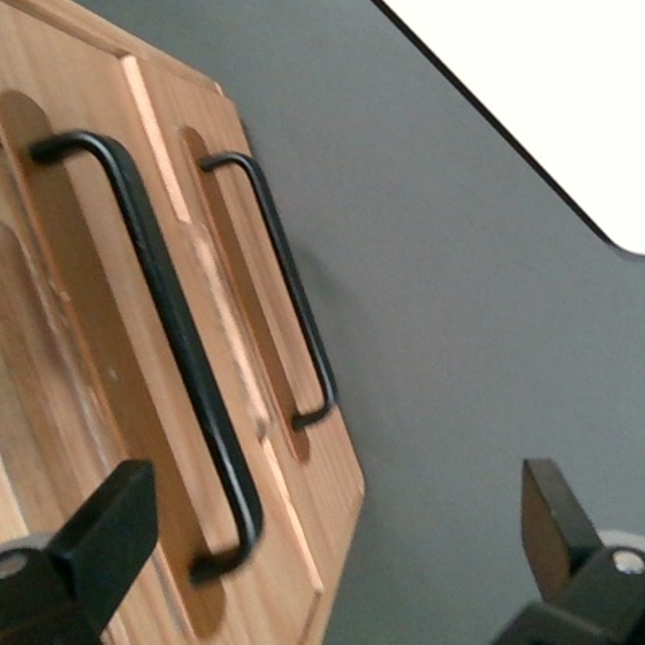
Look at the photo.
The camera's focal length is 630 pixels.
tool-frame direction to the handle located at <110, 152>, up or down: up
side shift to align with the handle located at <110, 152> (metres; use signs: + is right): -0.085
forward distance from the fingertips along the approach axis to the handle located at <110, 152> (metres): 0.081
